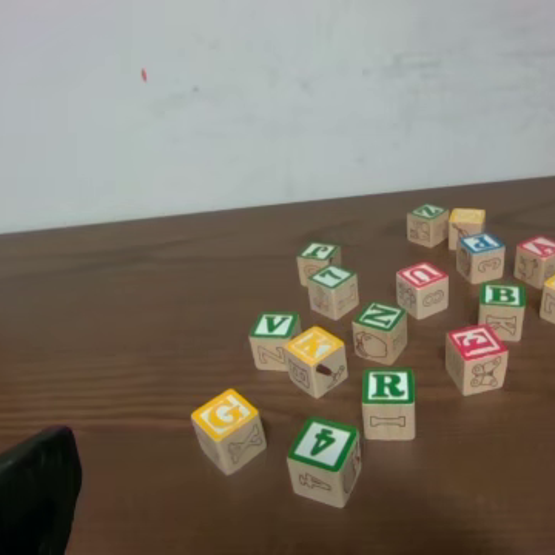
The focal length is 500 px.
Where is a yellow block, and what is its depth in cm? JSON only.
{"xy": [228, 410], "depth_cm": 29.1}
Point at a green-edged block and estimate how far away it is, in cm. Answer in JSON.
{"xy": [386, 386], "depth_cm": 29.3}
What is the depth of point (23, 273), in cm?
54.1
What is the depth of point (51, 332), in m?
0.44
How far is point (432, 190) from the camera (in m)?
0.60
